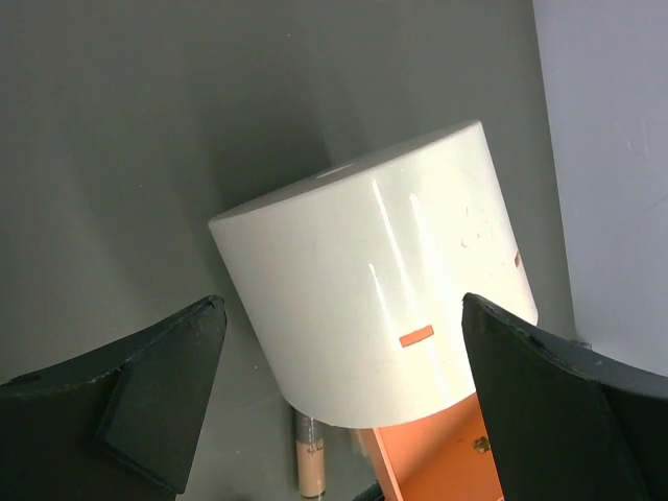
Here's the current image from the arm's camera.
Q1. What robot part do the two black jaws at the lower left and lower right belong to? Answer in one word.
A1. Gripper

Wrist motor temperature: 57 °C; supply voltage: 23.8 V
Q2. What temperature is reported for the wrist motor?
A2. The wrist motor temperature is 57 °C.

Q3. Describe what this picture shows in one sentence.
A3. A glossy white object with a curved surface lies on a dark grey surface between two black gripper jaws, with an orange item and a slim stick-like object partly visible near the bottom.

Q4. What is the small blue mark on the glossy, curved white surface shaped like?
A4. It's orange, not blue, and roughly rectangular.

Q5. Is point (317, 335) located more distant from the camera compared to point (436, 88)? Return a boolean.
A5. false

